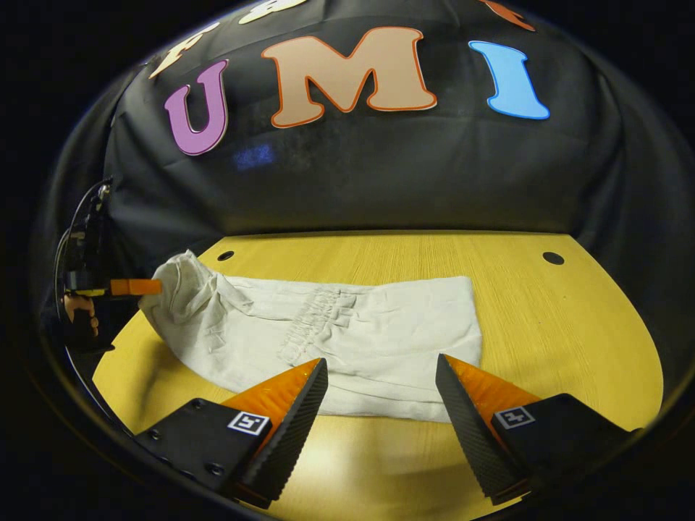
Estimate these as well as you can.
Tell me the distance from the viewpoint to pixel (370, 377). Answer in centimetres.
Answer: ~22.7 cm
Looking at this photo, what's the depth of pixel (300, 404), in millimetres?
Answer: ~89 mm
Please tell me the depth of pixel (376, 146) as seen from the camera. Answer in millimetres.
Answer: ~454 mm
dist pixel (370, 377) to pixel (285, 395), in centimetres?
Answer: ~15.8 cm
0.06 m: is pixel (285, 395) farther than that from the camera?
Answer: yes
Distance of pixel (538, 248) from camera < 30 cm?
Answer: no
